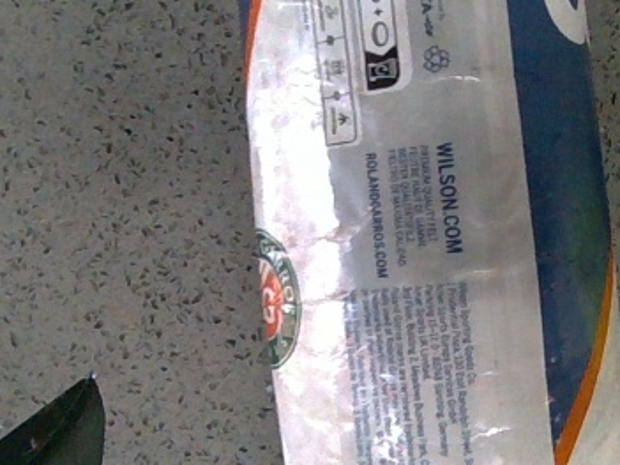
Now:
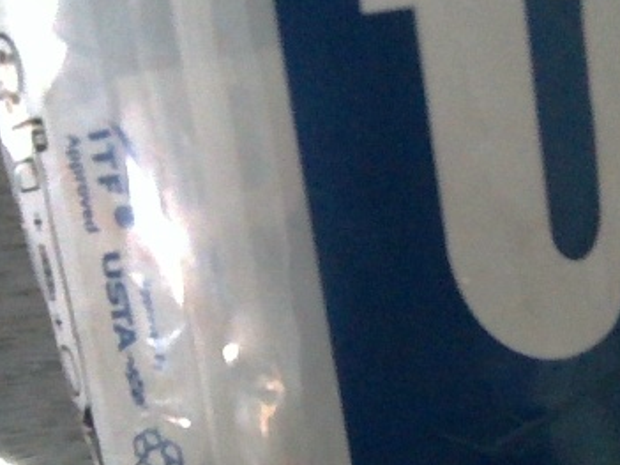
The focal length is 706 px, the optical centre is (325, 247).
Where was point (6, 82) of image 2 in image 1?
moved
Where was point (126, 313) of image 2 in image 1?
moved
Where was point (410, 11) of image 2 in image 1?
moved
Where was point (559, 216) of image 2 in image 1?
moved
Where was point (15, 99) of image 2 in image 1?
moved
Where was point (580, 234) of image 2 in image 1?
moved
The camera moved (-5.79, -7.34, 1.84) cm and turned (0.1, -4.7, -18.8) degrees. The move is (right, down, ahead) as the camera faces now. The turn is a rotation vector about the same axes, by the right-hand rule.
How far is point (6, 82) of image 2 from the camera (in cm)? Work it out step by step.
In image 1: it moved, so can't triangulate
Depth by eye: about 6.3 cm
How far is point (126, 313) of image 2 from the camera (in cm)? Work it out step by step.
In image 1: it moved, so can't triangulate
Depth by eye: about 6.2 cm
